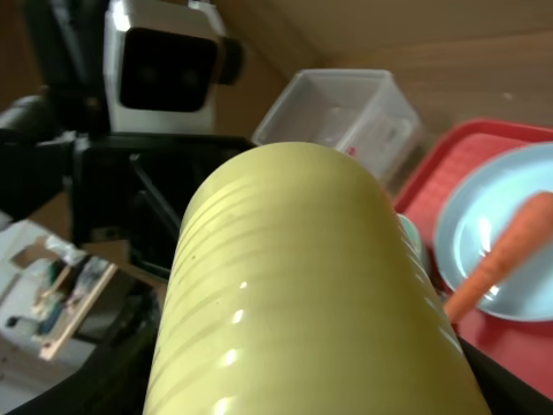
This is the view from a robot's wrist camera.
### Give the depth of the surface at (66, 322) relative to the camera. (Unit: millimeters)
1974 millimeters

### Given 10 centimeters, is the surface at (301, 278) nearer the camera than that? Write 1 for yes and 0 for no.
1

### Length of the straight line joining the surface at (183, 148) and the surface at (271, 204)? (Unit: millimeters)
120 millimeters

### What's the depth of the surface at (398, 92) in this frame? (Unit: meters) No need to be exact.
0.52 meters

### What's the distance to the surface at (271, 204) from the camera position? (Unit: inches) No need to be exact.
3 inches

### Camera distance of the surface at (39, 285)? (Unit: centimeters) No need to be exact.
219 centimeters

